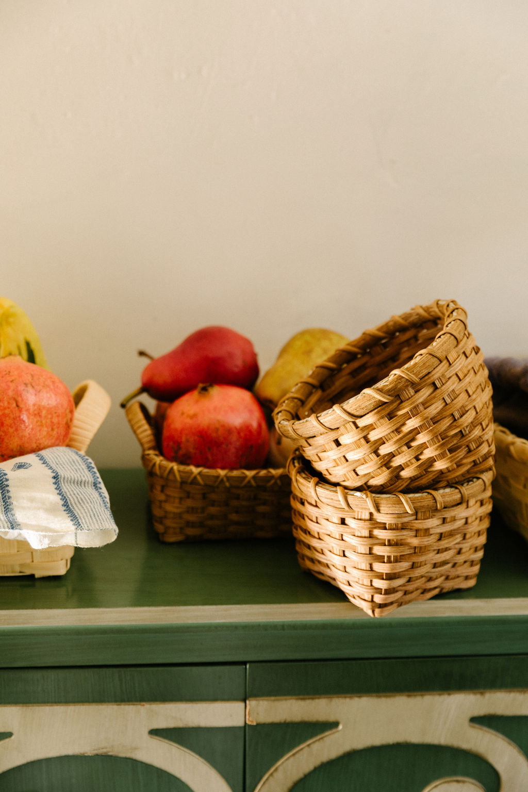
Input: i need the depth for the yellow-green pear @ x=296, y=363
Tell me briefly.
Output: The camera is separated from the yellow-green pear @ x=296, y=363 by 62.2 cm.
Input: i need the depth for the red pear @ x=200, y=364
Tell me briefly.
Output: The camera is separated from the red pear @ x=200, y=364 by 61.3 cm.
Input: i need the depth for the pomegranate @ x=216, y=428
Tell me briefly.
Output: The camera is separated from the pomegranate @ x=216, y=428 by 54.1 cm.
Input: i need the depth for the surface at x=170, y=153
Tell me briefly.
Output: The camera is separated from the surface at x=170, y=153 by 71.2 cm.
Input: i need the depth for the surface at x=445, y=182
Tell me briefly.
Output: The camera is separated from the surface at x=445, y=182 by 73.9 cm.
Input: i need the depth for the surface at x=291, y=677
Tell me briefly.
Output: The camera is separated from the surface at x=291, y=677 by 46.1 cm.
